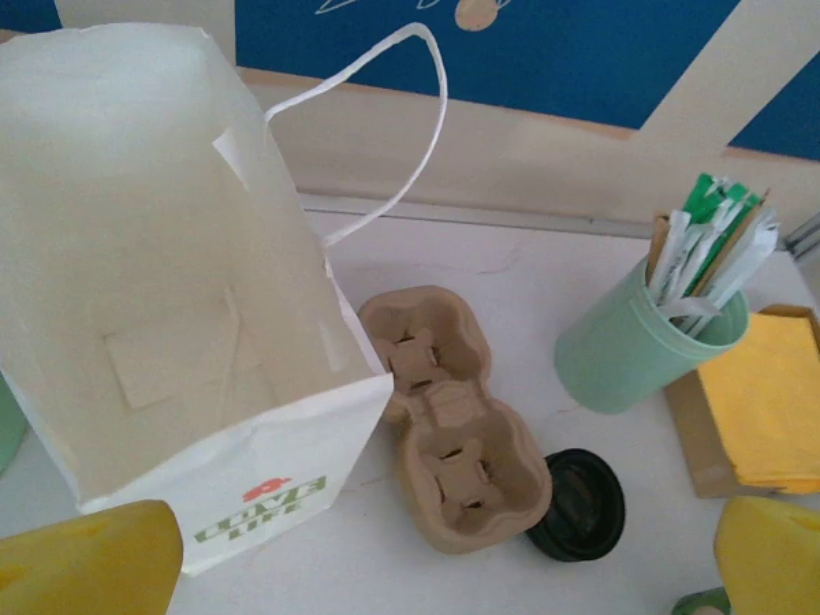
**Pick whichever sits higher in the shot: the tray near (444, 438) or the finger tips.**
The tray near (444, 438).

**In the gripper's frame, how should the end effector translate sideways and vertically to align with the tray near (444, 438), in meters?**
Right: 0.002 meters; down: 0.190 meters.

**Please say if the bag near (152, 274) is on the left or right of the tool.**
Left.

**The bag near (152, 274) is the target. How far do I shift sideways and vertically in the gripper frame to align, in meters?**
Left: 0.218 meters; down: 0.065 meters.

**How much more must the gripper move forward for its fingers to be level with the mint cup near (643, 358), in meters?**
About 0.337 meters.

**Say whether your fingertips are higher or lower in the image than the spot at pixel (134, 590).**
Higher.

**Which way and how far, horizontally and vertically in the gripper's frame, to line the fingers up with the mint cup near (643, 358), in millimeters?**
Right: 172 millimeters; down: 153 millimeters.

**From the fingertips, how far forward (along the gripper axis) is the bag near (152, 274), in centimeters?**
About 30.7 centimeters.

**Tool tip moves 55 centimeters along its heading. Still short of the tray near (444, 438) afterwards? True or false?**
False.

